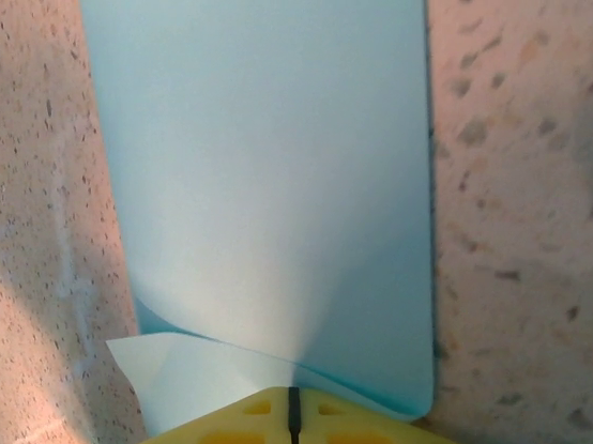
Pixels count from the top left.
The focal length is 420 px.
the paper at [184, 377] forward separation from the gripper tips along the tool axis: 3 centimeters
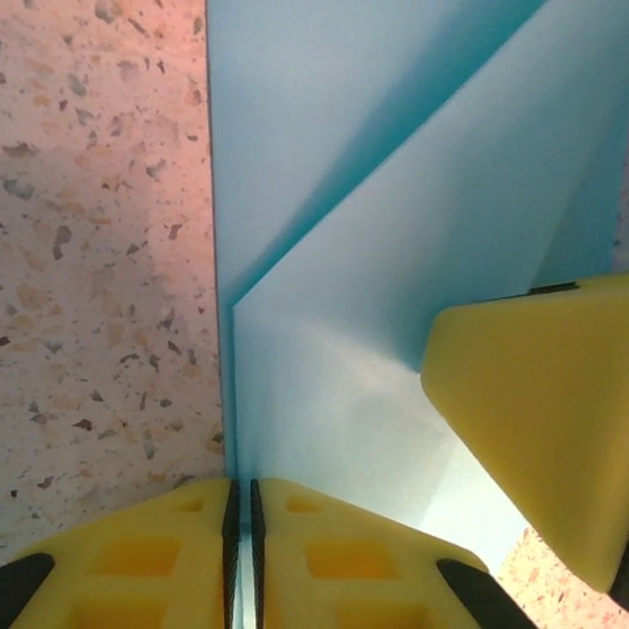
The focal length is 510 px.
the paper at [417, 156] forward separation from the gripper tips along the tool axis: 3 centimeters
